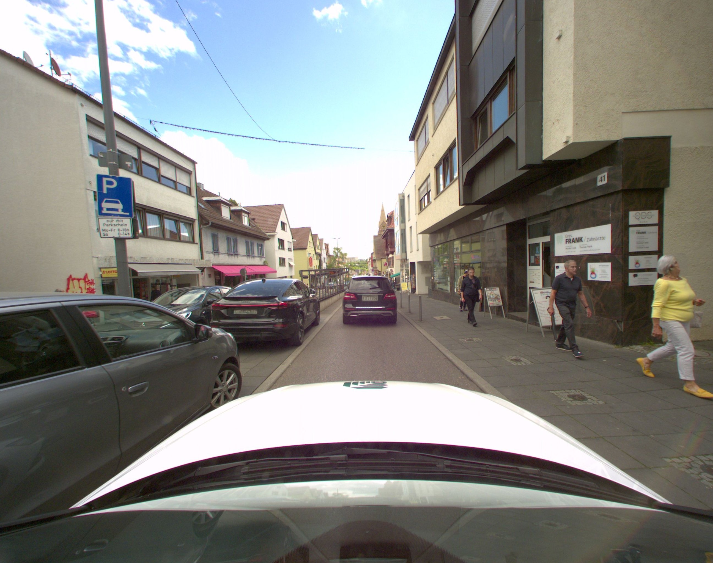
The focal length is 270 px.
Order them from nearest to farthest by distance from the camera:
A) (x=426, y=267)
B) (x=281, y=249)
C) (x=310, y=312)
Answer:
1. (x=310, y=312)
2. (x=426, y=267)
3. (x=281, y=249)

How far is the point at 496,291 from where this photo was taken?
9033 mm

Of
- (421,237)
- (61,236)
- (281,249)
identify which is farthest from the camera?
(281,249)

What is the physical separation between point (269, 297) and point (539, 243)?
7.79m

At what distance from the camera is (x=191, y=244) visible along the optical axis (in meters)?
19.2

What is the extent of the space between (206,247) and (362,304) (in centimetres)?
1763

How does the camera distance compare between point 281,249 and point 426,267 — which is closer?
point 426,267

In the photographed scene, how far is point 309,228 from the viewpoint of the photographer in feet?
199

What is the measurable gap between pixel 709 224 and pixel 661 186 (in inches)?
46.4

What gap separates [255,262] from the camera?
2992cm

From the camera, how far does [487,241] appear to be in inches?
392

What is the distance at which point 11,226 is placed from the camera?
1226 centimetres

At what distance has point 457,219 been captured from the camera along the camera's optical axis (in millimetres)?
12757

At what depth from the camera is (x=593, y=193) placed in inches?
206

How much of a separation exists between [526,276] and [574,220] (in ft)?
10.3

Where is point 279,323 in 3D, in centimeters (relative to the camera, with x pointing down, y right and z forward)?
(91, -174, 563)

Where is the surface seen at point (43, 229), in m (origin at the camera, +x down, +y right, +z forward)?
(-2.28, -14.61, 12.26)

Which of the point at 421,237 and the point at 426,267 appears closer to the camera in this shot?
the point at 421,237

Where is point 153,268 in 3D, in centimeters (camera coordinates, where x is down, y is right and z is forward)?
(-58, -1084, 1390)

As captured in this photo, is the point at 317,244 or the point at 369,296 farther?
the point at 317,244

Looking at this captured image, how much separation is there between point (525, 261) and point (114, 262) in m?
17.3

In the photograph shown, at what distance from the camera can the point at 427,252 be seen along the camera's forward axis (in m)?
21.1

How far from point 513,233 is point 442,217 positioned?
4.22 meters
